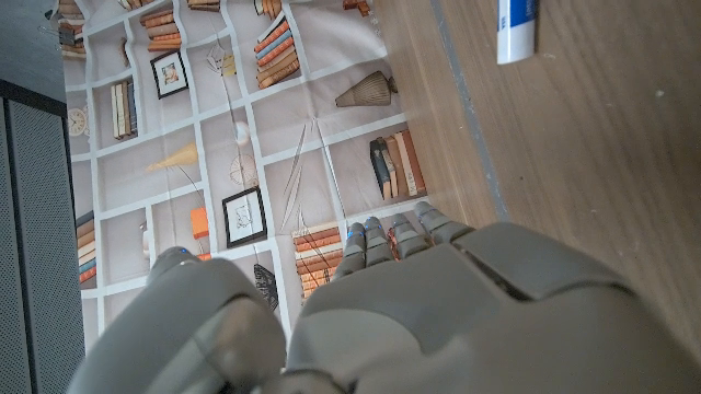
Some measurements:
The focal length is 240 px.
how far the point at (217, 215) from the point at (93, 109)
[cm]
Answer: 48.6 cm
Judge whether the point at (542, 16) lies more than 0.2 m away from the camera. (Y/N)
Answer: N.
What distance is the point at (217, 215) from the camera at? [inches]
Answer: Looks like 22.0 in.
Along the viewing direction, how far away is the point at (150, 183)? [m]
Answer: 0.601 m or so.
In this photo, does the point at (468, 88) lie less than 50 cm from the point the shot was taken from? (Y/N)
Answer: Y.
